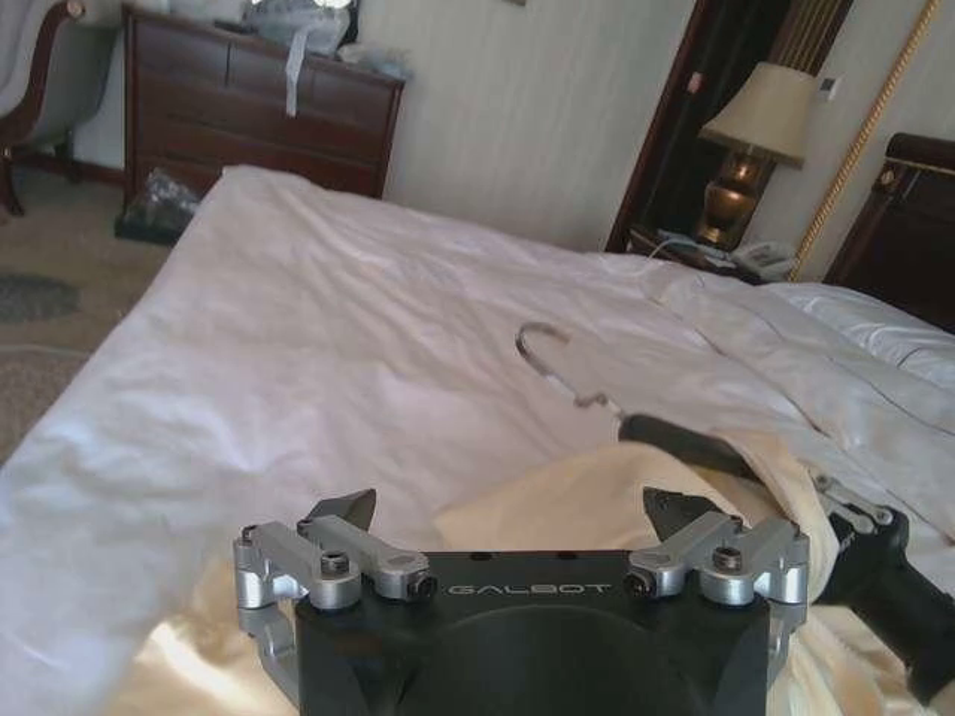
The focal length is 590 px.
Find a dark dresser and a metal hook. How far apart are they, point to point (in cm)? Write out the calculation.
Dark dresser: pixel (203, 85), depth ≈ 256.1 cm
Metal hook: pixel (545, 328), depth ≈ 105.3 cm
Difference across the image ≈ 177.2 cm
Depth difference = 256.1 - 105.3 = 150.8 cm
Total distance = sqrt(difference across the image^2 + depth difference^2) = sqrt(177.2^2 + 150.8^2) = 232.7 cm
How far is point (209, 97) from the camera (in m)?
2.588
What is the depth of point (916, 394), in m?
1.080
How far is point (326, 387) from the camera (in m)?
0.659
